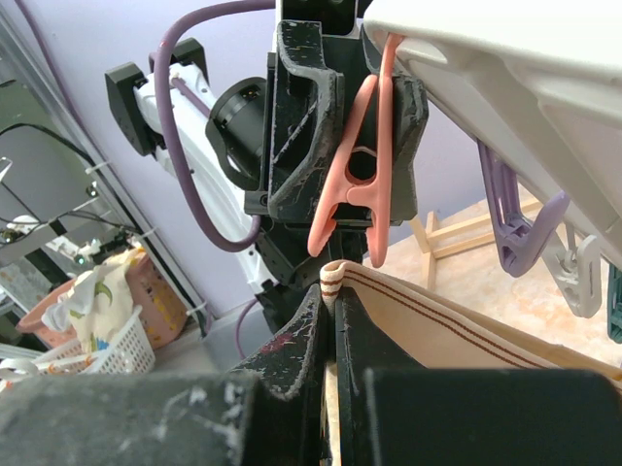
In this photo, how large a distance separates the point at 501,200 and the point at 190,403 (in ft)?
0.57

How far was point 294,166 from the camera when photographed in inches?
6.83

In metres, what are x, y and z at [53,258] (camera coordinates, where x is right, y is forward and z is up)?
(-0.771, 1.329, -0.078)

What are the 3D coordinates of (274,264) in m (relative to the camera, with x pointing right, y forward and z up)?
(-0.028, 0.342, -0.025)

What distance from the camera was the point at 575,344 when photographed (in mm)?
383

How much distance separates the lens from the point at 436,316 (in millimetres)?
145

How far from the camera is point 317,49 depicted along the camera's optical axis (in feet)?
0.61

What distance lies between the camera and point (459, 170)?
76.3 cm

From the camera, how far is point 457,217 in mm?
742

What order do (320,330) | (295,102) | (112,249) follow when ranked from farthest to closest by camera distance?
(112,249)
(295,102)
(320,330)

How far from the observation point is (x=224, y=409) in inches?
1.29

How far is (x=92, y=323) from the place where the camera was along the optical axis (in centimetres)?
79.0

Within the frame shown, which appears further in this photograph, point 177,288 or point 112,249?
point 112,249

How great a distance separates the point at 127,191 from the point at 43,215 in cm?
16.2

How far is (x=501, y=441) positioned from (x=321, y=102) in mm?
112

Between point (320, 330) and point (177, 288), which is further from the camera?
point (177, 288)

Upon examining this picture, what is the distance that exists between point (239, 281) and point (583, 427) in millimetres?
825

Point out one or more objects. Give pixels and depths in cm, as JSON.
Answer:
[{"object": "salmon-pink clip", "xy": [362, 165], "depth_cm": 13.1}, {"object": "beige underwear", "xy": [441, 316], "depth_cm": 14.5}]
